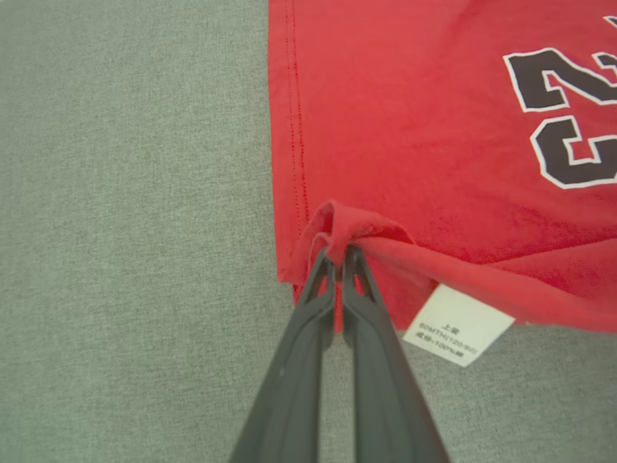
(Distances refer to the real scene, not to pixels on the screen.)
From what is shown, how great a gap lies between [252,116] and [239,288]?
0.334 ft

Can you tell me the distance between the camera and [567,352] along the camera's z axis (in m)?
0.143

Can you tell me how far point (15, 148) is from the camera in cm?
21.7

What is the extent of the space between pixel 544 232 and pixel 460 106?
8.3 centimetres

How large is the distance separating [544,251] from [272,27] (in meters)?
0.214

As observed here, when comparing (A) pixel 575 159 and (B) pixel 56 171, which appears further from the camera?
(B) pixel 56 171

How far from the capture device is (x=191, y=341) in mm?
164

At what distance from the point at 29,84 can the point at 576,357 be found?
39.1 cm

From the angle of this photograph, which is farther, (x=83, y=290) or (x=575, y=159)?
(x=83, y=290)

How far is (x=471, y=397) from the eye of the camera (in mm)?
146

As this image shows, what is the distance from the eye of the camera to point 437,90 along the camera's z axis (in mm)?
177

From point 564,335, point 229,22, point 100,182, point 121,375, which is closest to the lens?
point 564,335

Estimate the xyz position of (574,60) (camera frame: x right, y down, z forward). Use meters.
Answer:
(0.160, -0.104, 0.169)

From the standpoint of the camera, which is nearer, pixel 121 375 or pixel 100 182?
pixel 121 375

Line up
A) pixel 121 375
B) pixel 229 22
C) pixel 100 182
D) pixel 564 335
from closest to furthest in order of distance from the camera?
pixel 564 335 → pixel 121 375 → pixel 100 182 → pixel 229 22

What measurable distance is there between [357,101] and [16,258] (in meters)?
0.219

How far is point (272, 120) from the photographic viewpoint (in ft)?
0.606

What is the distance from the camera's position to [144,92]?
21.1cm

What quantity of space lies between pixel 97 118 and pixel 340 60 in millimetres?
162

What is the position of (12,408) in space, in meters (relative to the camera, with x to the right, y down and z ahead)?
(-0.156, 0.093, 0.171)

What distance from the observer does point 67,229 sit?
18.9cm

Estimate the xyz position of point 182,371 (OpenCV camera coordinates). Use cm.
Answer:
(-6.3, 7.0, 16.2)

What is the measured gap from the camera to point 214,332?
16.4 centimetres
